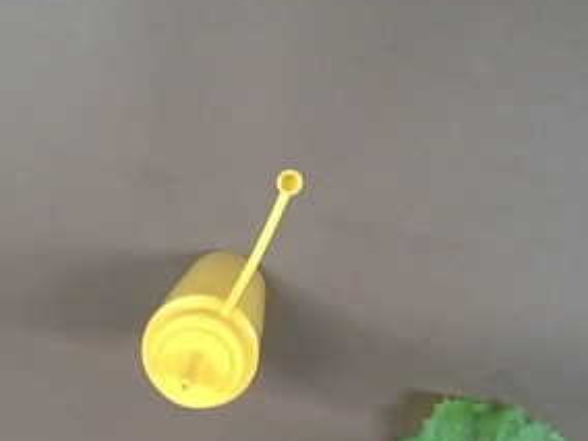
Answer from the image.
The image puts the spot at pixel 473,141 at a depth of 45.3 cm.
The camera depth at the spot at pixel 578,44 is 44.9 cm.
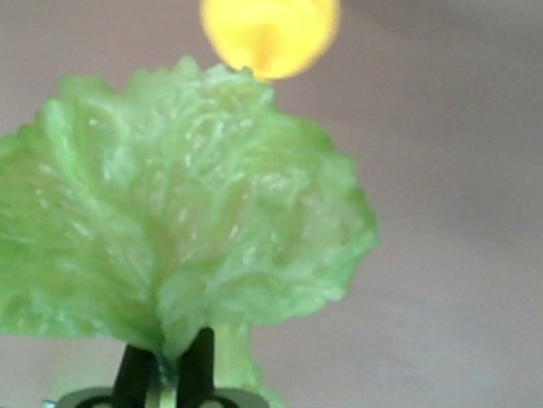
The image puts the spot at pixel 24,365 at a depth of 62.2 cm.
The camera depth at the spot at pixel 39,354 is 60.7 cm.
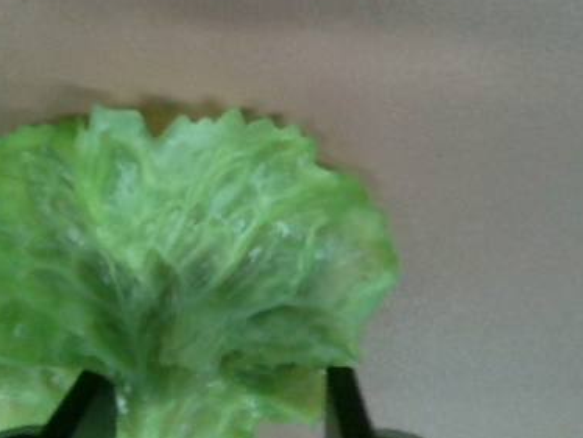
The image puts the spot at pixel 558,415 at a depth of 19.0 cm.
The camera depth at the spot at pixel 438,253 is 14.6 cm.
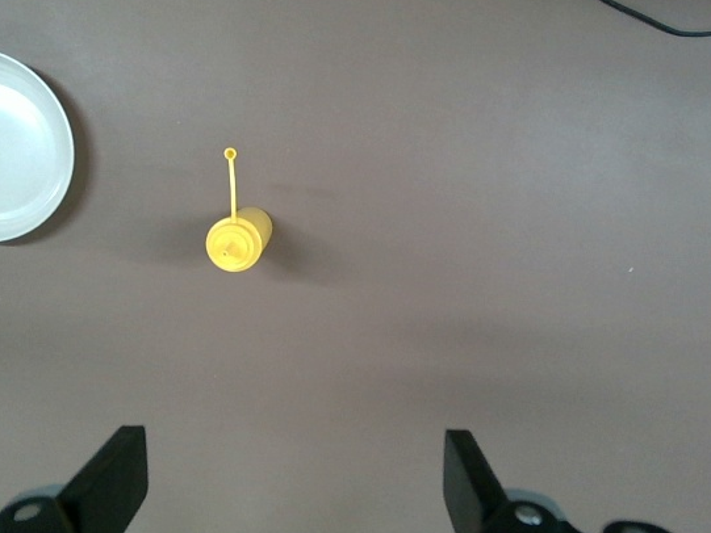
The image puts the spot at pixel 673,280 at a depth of 62.9 cm.
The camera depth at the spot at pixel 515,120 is 57.5 cm.
